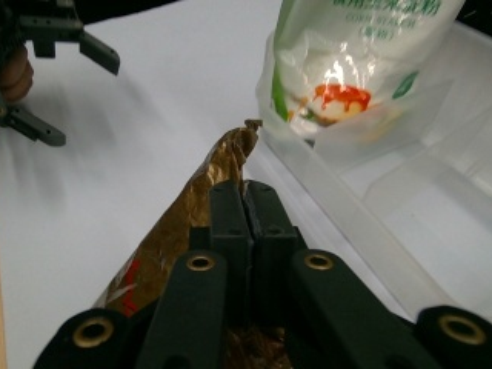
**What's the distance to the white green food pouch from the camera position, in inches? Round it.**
10 in

